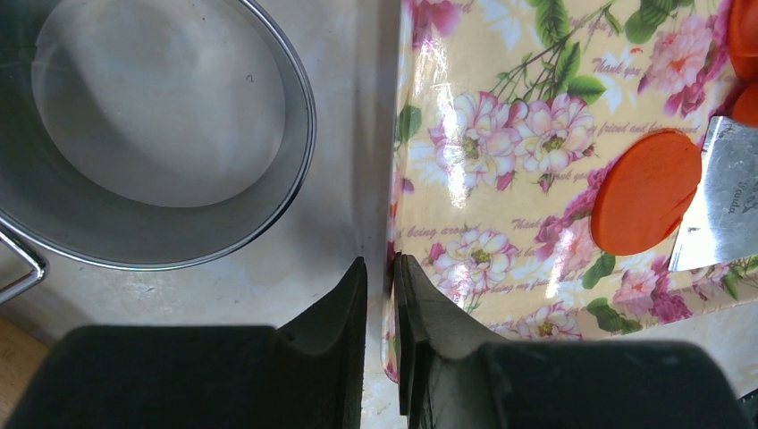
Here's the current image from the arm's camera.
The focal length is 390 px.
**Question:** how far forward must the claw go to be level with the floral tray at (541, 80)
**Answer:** 4.9 centimeters

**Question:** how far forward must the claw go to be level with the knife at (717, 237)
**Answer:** 4.9 centimeters

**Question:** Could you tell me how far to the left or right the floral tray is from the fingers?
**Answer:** 5.8 centimeters to the right

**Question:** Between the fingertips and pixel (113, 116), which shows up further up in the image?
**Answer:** pixel (113, 116)

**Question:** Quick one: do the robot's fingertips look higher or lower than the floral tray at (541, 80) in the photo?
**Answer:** lower

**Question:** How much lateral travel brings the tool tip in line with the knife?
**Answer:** 18.8 centimeters to the right

